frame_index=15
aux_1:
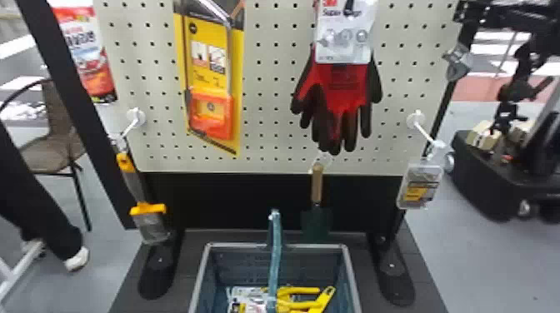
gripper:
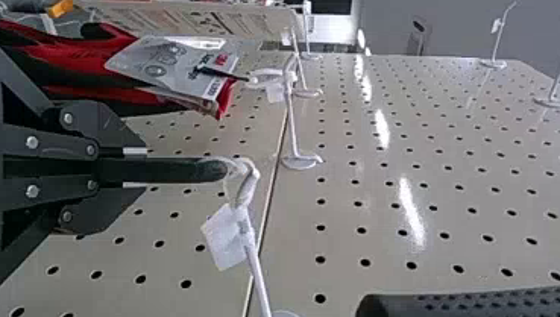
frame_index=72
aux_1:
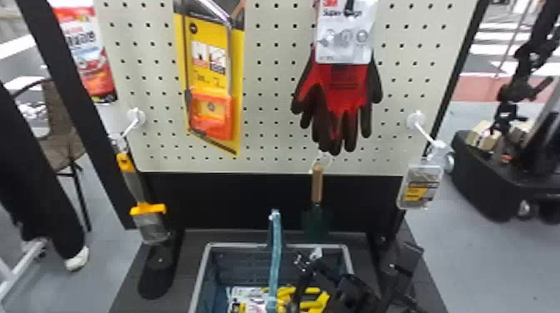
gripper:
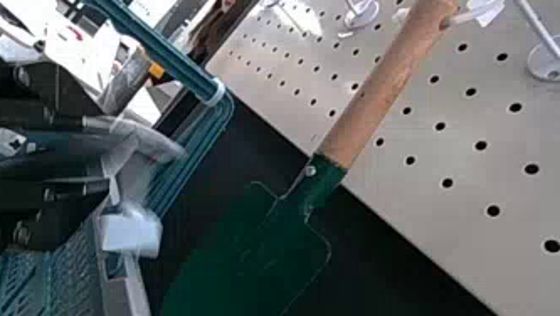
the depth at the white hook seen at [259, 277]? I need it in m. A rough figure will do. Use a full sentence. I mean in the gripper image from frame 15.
From where the picture was taken, the white hook seen at [259, 277] is about 0.15 meters away.
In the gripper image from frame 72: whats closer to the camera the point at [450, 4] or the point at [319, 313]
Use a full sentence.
Comparing the point at [450, 4] and the point at [319, 313], the smaller distance from the camera belongs to the point at [450, 4].
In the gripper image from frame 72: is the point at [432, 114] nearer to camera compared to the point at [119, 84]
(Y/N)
Y.
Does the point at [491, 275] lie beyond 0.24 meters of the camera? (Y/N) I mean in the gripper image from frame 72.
N.
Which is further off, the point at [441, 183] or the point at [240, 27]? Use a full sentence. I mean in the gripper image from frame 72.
Between the point at [441, 183] and the point at [240, 27], the object deeper in the scene is the point at [240, 27].
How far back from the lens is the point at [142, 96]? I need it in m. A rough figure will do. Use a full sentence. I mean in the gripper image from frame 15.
The point at [142, 96] lies at roughly 0.26 meters from the camera.
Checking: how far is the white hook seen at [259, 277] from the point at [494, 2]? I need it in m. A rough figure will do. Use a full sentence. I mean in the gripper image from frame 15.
The estimated distance from the point at [494, 2] to the white hook seen at [259, 277] is 3.90 meters.
